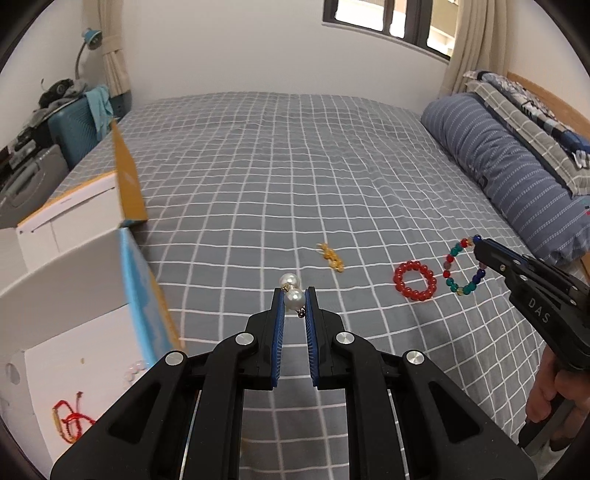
The segment joining pixel (326, 169) and the grey checked bedspread at (332, 166) has a length of 27mm.
From the look of it, the grey checked bedspread at (332, 166) is 550mm from the camera.
The range offset of pixel (353, 116) beyond pixel (243, 321) is 551mm.
distance from pixel (413, 353) to pixel (113, 300) is roughly 317mm
Out of pixel (326, 169) and pixel (433, 160), the one further from the camera is pixel (433, 160).
The distance between the lens and pixel (413, 353) is 62mm.
